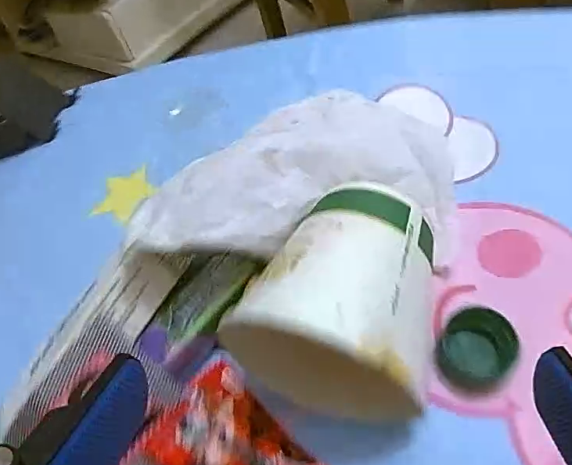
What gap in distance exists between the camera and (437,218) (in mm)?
189

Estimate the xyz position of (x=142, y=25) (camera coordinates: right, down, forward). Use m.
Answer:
(-0.418, -0.578, 1.235)

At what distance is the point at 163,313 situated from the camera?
197 millimetres

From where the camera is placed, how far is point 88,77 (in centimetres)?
147.8

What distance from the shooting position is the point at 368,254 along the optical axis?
0.453ft

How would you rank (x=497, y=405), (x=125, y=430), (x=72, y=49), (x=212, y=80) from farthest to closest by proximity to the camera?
(x=72, y=49)
(x=212, y=80)
(x=497, y=405)
(x=125, y=430)

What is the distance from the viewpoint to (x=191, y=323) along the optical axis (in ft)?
0.628

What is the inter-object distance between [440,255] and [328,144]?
0.211 feet

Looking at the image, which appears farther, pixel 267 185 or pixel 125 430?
pixel 267 185

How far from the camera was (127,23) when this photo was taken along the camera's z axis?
1.198 metres

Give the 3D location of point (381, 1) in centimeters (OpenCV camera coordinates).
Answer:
(26.3, -66.5, 125.2)

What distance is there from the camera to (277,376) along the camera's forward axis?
0.147 m

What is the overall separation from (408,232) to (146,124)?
0.240m

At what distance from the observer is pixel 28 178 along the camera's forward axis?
345 millimetres

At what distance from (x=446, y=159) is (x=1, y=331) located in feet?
0.870

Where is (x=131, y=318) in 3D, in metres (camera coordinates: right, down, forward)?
(-0.063, 0.035, 0.188)

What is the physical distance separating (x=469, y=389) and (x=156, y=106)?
28.8 cm

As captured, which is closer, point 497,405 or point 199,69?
point 497,405

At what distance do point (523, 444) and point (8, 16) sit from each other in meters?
2.364

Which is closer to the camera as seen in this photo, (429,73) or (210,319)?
(210,319)

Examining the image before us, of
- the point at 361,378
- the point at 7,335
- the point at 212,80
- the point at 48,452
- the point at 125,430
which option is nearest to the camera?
the point at 48,452

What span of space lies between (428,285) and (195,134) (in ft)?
0.661

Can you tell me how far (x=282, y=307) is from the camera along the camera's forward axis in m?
0.127
